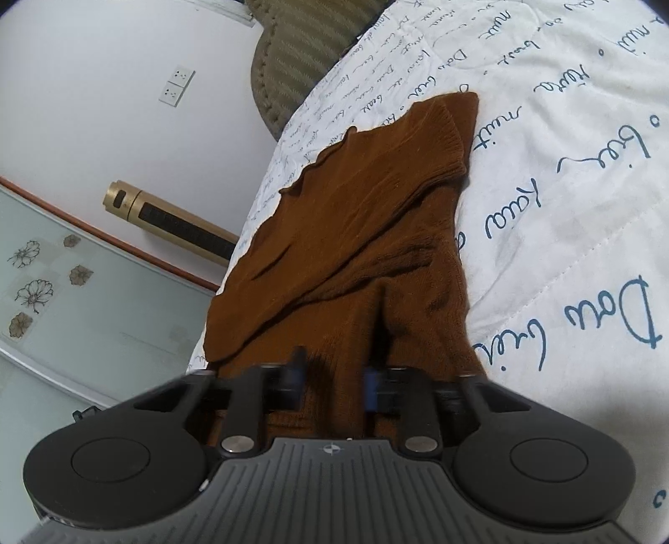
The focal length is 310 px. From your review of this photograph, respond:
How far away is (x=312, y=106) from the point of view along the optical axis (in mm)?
580

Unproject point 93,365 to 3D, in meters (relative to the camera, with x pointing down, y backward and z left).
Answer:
(0.250, -0.699, 0.713)

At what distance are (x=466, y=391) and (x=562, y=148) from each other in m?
0.121

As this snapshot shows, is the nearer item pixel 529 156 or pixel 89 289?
pixel 529 156

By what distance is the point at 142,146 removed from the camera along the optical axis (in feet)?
3.384

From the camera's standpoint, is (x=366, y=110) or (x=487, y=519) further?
(x=366, y=110)

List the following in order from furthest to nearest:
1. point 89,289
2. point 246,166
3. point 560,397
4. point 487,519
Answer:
1. point 246,166
2. point 89,289
3. point 560,397
4. point 487,519

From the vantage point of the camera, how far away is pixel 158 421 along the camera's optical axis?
5.8 centimetres

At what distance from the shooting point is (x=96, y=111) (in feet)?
2.905

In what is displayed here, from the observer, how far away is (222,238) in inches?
42.82

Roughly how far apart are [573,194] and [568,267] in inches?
1.31

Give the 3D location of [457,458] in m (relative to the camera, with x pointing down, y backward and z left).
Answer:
(0.035, -0.051, -0.024)

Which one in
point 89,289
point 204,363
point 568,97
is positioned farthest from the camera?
point 89,289

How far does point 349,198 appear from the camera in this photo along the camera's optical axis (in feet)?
0.826

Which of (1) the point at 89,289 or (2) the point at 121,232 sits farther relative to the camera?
(2) the point at 121,232

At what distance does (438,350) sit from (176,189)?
1.321m

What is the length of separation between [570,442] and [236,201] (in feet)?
4.404

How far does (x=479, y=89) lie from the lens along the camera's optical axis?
7.03 inches

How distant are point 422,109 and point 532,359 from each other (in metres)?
0.209

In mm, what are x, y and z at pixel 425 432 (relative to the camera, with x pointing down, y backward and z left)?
(33, -61, -20)

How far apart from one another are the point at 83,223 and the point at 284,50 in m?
1.152

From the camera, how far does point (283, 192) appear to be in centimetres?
43.4

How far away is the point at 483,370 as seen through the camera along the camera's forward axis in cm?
10.9
